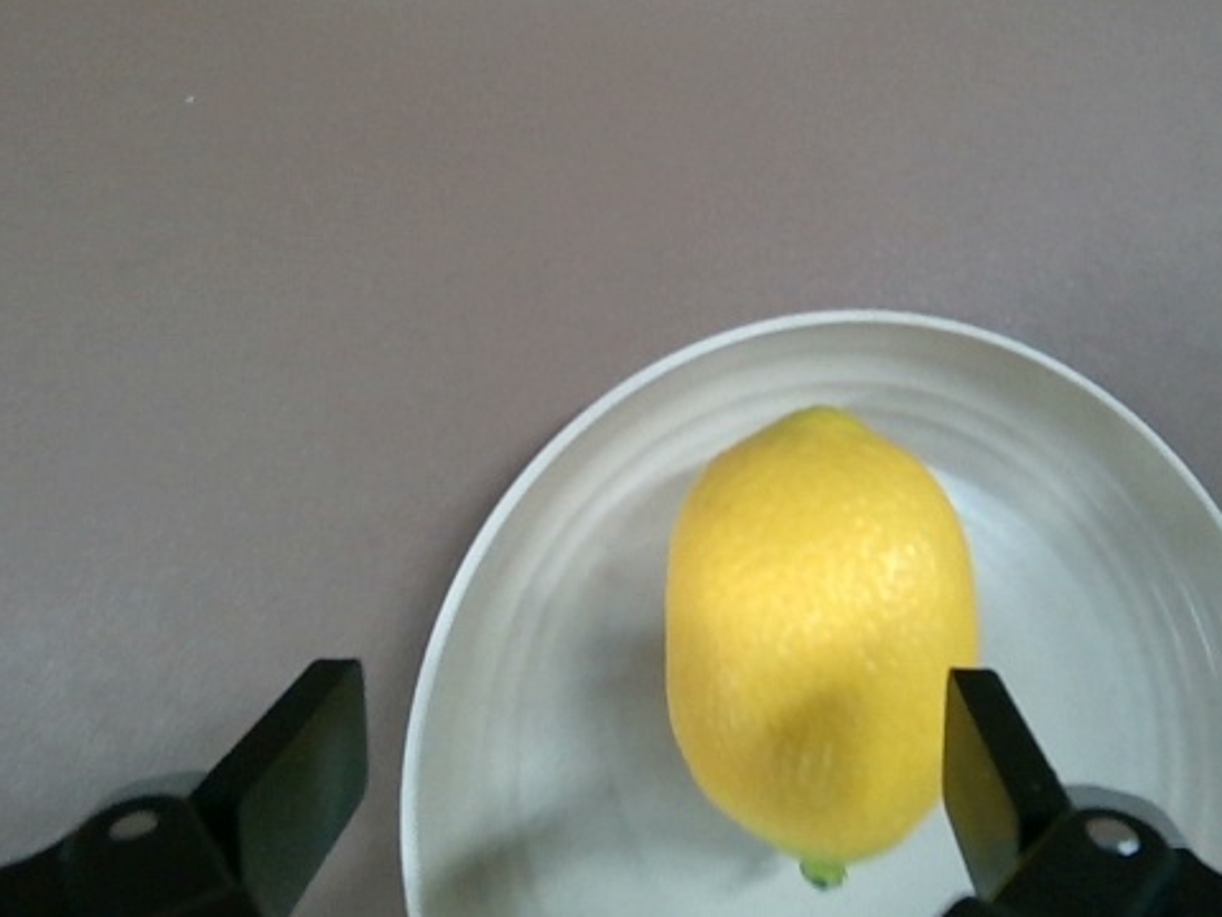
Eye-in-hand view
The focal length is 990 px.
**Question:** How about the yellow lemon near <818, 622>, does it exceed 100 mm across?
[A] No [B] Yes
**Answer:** [A] No

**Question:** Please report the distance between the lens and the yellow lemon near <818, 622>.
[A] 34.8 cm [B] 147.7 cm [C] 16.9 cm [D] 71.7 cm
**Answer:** [C] 16.9 cm

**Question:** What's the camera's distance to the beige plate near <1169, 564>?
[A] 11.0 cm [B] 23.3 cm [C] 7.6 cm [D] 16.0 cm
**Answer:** [B] 23.3 cm

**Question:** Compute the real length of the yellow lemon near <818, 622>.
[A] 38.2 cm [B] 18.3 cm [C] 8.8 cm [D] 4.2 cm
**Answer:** [C] 8.8 cm

